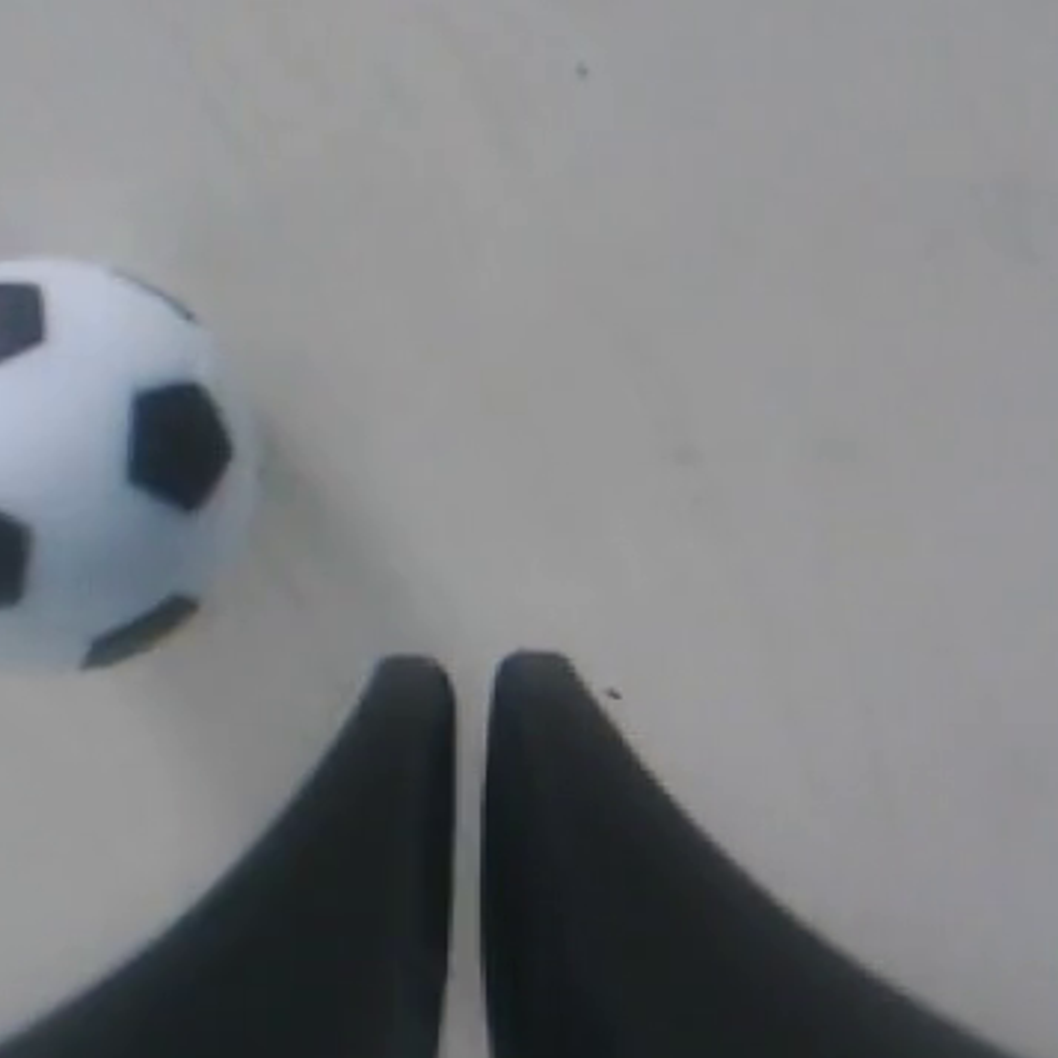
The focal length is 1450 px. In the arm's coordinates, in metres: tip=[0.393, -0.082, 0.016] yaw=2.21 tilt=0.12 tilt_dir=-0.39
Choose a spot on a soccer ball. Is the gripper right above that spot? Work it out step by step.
Soccer ball: at (37, 437)
Going straight down, the gripper lands at: (521, 639)
Offset right in the picture ≈ -0.033 m
Offset up in the picture ≈ 0.034 m
Picture right, in the arm's axes = (cos(yaw), sin(yaw)) = (cos(2.21), sin(2.21)) = (-0.597, 0.803)
Picture up, in the arm's axes = (-sin(yaw), cos(yaw)) = (-0.803, -0.597)
Move = offset right × picture right + offset up × picture up = -0.033 × (-0.597, 0.803) + 0.034 × (-0.803, -0.597) = (-0.008, -0.047) m
New position = tip + move = (0.393, -0.082) + (-0.008, -0.047) = (0.385, -0.129) m
Distance to move = √((-0.008)² + (-0.047)²) = 0.048 m
Lined up (within 0.02 m)? 0.048 ≥ 0.02, so no
